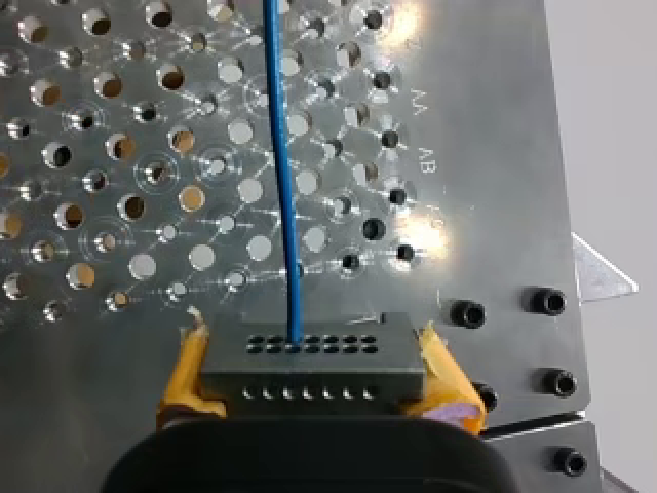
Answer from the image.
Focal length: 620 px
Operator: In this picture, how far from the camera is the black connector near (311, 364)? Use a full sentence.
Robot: Looking through the camera, the black connector near (311, 364) is about 11.2cm away.
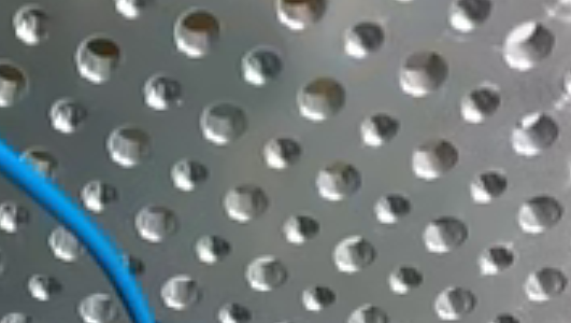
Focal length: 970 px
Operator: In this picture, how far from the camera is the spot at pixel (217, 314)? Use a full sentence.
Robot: Looking through the camera, the spot at pixel (217, 314) is about 22.6cm away.
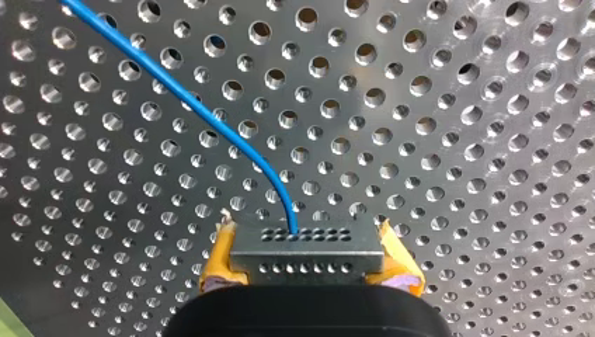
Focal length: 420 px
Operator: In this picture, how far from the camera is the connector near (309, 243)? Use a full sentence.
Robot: Looking through the camera, the connector near (309, 243) is about 11.7cm away.
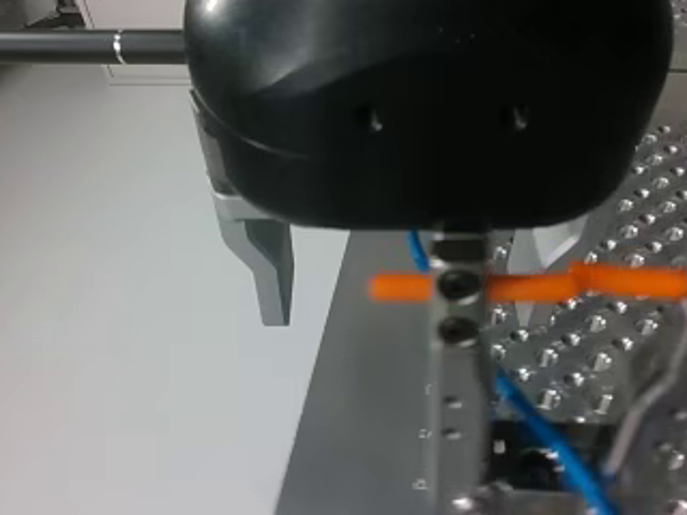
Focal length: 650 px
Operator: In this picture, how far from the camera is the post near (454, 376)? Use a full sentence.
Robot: Looking through the camera, the post near (454, 376) is about 7.9cm away.
